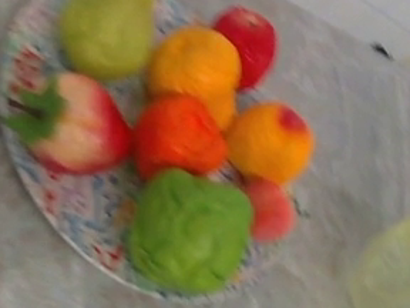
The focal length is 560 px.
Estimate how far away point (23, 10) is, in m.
0.392
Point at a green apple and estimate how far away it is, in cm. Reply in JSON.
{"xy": [185, 228], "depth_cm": 30.0}
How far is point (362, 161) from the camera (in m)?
0.575
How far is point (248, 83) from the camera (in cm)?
44.3
